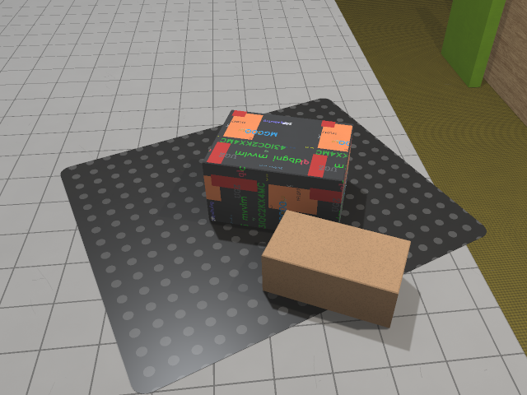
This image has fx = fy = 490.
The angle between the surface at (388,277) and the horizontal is 0 deg.
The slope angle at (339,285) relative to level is 90 deg.
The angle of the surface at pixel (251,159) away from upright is 90 deg.
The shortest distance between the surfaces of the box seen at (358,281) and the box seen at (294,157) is 1.6 centimetres.
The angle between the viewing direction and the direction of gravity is 49 deg.
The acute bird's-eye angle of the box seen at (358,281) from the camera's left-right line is 22 deg.
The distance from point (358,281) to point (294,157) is 13.3 centimetres.
